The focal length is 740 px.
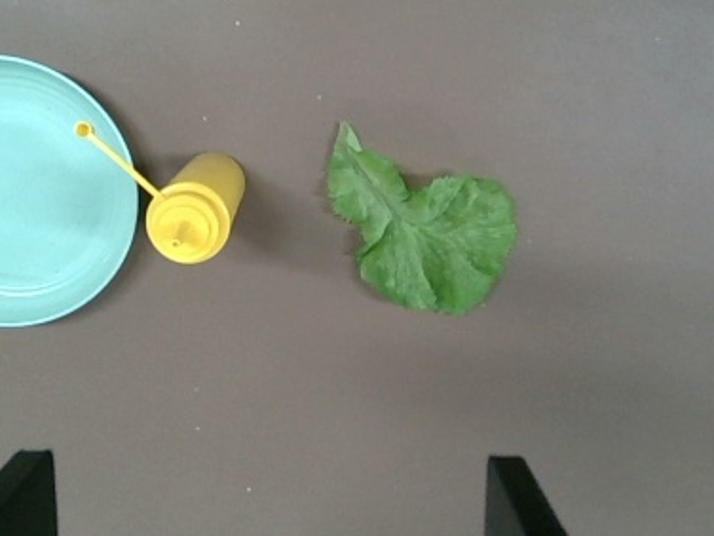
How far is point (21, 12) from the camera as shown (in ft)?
1.654

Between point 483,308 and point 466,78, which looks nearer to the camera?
point 466,78

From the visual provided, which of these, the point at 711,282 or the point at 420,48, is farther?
the point at 711,282

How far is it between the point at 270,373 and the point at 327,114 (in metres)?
0.209

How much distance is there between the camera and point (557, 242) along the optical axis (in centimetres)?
58.1

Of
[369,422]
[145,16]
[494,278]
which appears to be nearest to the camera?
[145,16]

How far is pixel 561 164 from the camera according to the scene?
1.850 feet

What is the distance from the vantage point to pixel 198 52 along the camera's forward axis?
0.521 m

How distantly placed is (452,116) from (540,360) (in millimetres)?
209

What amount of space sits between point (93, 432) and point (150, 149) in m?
0.236

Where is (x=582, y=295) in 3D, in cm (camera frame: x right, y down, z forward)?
(17.8, 2.1, 59.4)

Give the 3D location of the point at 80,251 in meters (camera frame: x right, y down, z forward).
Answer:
(-0.208, -0.012, 0.545)

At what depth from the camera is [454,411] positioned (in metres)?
0.612

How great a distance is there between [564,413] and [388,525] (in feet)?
0.572

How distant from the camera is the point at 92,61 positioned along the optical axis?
51.7cm

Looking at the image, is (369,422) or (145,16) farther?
(369,422)

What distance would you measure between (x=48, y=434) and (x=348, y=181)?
317 millimetres

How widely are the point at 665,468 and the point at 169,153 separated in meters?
0.482

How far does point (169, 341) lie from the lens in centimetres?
58.0

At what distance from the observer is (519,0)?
0.528 m

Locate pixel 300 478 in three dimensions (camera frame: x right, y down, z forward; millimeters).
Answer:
(-47, 172, 620)

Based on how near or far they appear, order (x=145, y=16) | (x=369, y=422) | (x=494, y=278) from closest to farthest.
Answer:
(x=145, y=16), (x=494, y=278), (x=369, y=422)

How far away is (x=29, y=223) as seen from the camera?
53.9 centimetres
